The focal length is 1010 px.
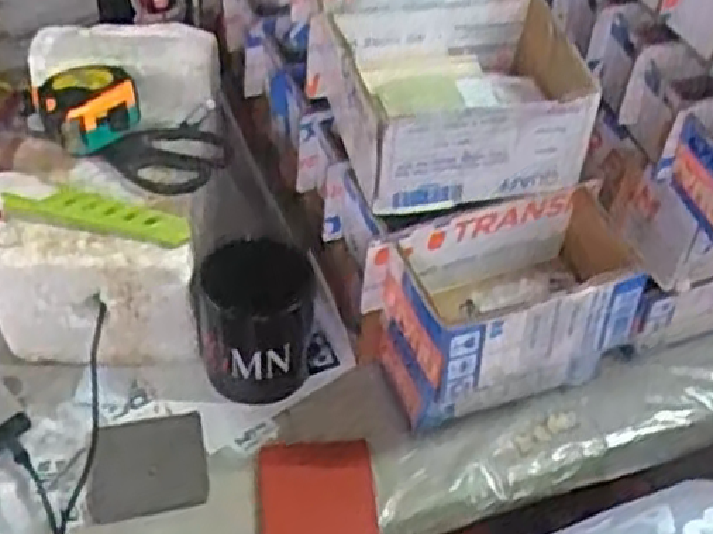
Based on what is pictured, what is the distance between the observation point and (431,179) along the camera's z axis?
66.6cm

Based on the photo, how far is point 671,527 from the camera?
0.544 meters

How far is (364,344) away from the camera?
2.476 ft

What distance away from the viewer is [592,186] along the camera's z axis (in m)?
0.723

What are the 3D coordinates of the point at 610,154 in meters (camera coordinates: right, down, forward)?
(0.196, -0.087, 0.767)

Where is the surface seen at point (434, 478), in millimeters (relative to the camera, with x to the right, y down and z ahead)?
(56, 151, 715)

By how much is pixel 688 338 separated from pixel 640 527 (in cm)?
29.1

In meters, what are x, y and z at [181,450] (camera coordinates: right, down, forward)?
(-0.125, 0.131, 0.727)

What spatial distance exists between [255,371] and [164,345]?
8.3 centimetres

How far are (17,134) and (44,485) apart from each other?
276 millimetres

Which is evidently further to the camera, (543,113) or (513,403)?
(513,403)

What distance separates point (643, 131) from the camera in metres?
0.732

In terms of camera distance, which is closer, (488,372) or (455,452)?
(488,372)

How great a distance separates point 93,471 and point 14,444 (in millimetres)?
56

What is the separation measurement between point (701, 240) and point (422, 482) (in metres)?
0.265

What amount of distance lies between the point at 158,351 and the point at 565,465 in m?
0.317

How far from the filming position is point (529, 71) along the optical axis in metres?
0.736

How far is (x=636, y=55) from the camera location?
0.703 m

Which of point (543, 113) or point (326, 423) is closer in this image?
point (543, 113)

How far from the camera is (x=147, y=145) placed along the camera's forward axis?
2.535 ft

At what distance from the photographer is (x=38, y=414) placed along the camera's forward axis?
739mm
